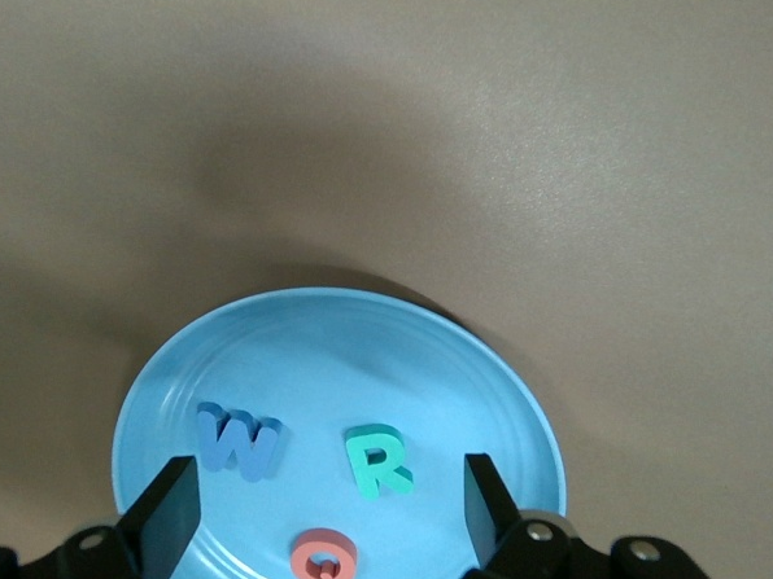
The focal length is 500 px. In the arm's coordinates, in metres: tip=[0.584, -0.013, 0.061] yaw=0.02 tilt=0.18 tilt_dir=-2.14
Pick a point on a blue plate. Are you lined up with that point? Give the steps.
Blue plate: at (328, 362)
Going straight down, the gripper lands at: (352, 381)
Error right in the picture ≈ -0.010 m
Error up in the picture ≈ 0.009 m
Picture right, in the arm's axes = (cos(yaw), sin(yaw)) = (cos(0.02), sin(0.02)) = (1.000, 0.020)
Picture up, in the arm's axes = (-sin(yaw), cos(yaw)) = (-0.020, 1.000)
Move = error right × picture right + error up × picture up = -0.010 × (1.000, 0.020) + 0.009 × (-0.020, 1.000) = (-0.010, 0.009) m
Goal = tip + move = (0.584, -0.013) + (-0.010, 0.009) = (0.574, -0.004) m
Length of the move = √((-0.010)² + 0.009²) = 0.013 m
Lined up (within 0.02 m)? 0.013 < 0.02, so yes
